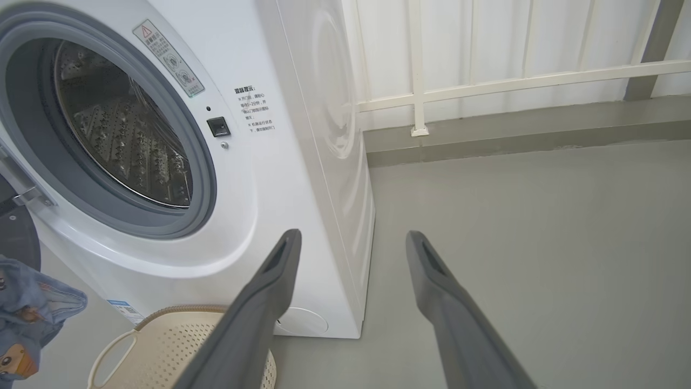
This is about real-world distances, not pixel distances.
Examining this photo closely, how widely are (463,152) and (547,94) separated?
44.6 cm

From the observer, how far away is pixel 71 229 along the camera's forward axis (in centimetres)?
45.2

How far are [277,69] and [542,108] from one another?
4.108 feet

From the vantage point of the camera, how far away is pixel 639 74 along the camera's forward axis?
0.855 meters

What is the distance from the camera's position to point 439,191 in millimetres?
888

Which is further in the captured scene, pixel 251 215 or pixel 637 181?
pixel 637 181

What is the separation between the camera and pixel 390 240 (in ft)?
2.432

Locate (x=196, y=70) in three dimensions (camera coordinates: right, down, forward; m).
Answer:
(-0.154, -0.129, 0.271)

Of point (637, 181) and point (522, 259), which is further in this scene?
point (637, 181)

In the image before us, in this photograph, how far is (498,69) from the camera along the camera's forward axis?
3.199 ft

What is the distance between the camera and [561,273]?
55.3 centimetres

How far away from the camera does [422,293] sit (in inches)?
3.41

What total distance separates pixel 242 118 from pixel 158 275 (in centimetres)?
37.7

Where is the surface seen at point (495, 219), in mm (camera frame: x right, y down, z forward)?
(411, 66, 725)

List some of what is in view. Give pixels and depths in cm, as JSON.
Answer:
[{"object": "white ribbed wall", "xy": [485, 38], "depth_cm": 92.7}, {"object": "low grey kerb", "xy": [539, 129], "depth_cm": 96.2}, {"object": "white upright post", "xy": [415, 65], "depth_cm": 95.9}, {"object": "white horizontal rail", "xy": [539, 81], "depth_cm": 94.4}]

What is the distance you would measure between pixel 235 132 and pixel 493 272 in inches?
23.28

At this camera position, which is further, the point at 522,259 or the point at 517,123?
the point at 517,123

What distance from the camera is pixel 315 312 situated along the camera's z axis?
464 millimetres
